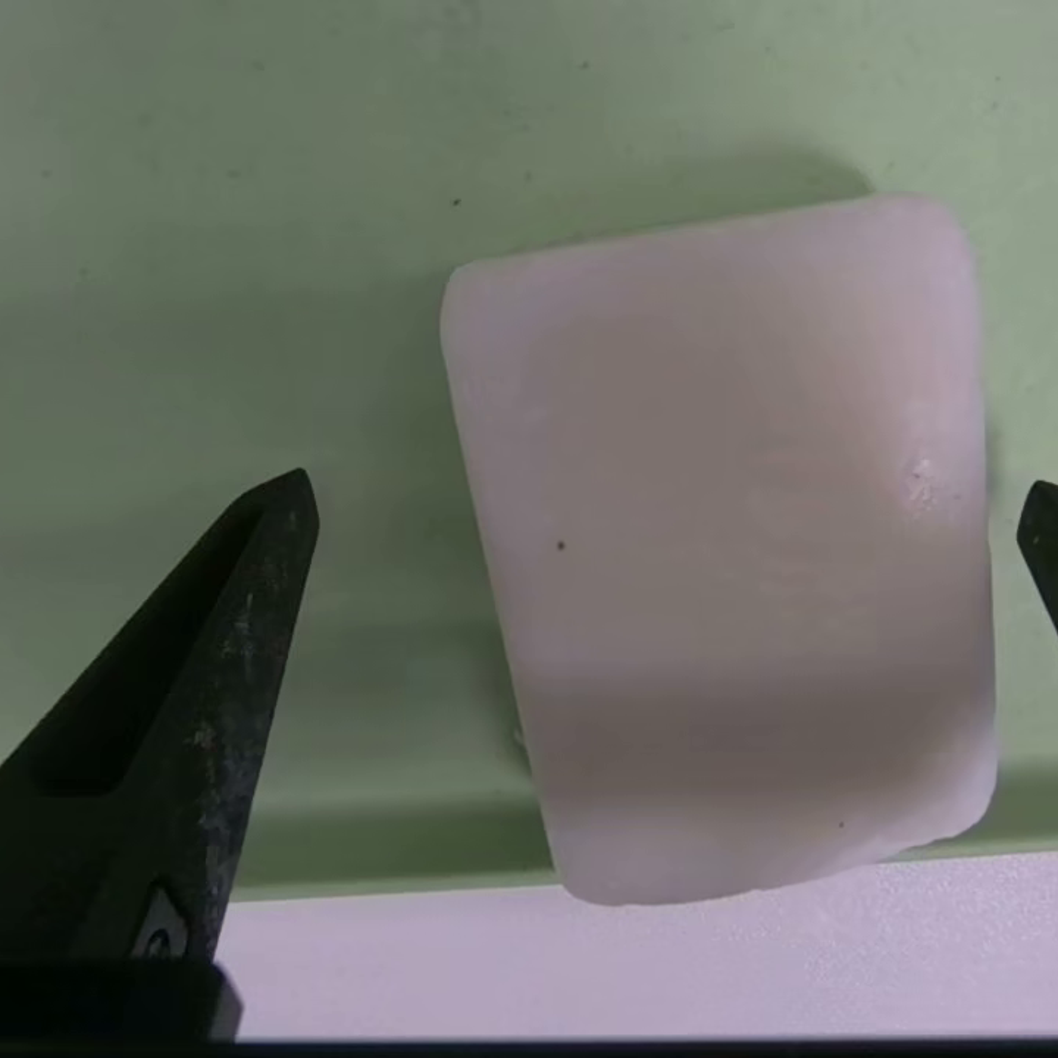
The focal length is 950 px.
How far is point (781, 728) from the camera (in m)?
0.116
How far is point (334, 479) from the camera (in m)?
0.133
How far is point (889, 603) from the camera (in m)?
0.112
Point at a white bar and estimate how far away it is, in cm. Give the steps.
Location: (726, 544)
Endpoints: (694, 225), (805, 879)
Apparent size = √((805 - 694)² + (879 - 225)²) = 663 px
Real size ≈ 8.2 cm
Distance from the camera = focal length · real size / apparent size = 950 · 8.2 / 663 = 11.7 cm
